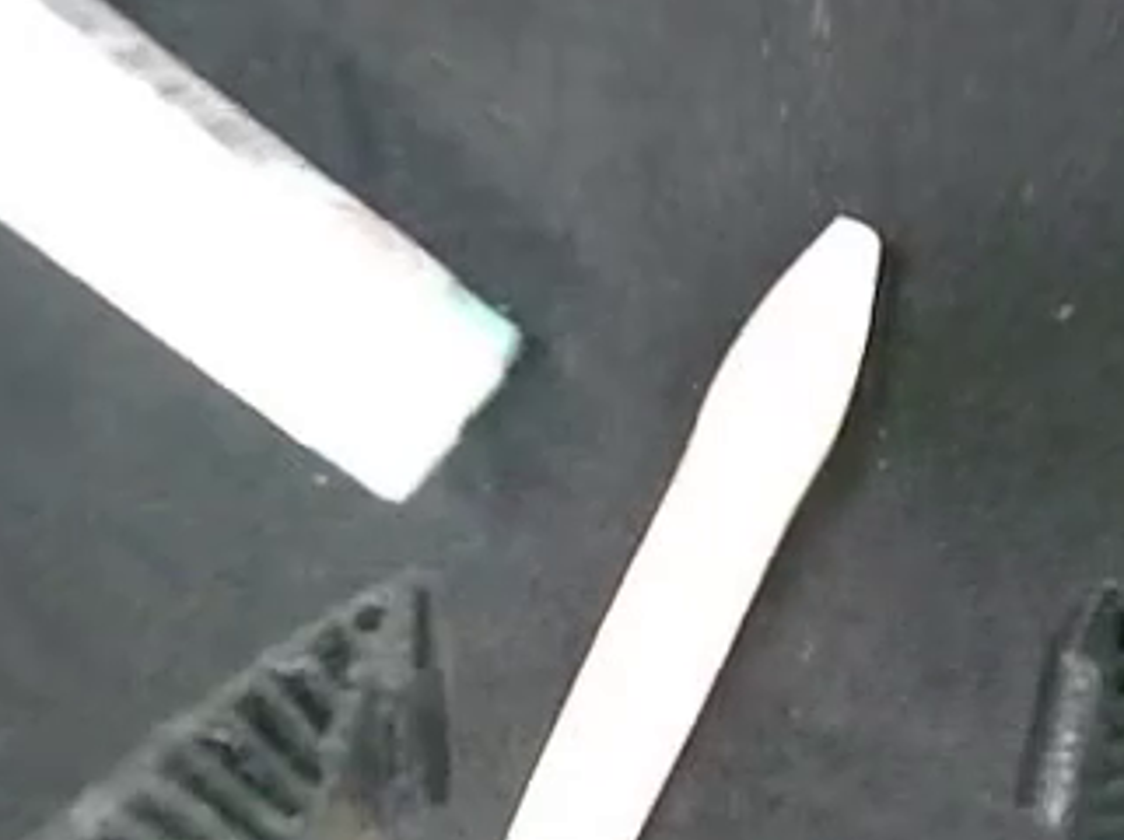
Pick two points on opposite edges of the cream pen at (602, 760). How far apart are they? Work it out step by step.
Actual size ≈ 1.3 cm
Endpoints: (547, 736), (662, 786)
Apparent size = √((662 − 547)² + (786 − 736)²) = 125 px
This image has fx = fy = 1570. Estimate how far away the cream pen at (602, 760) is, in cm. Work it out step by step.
Distance from the camera = focal length × actual size ÷ apparent size = 1570 × 1.3 ÷ 125 = 16.3 cm
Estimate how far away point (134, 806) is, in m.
0.103
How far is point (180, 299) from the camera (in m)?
0.148
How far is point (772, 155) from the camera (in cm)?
14.6
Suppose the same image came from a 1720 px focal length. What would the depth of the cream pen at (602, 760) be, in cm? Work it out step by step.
Distance from the camera = focal length × actual size ÷ apparent size = 1720 × 1.3 ÷ 125 = 17.9 cm
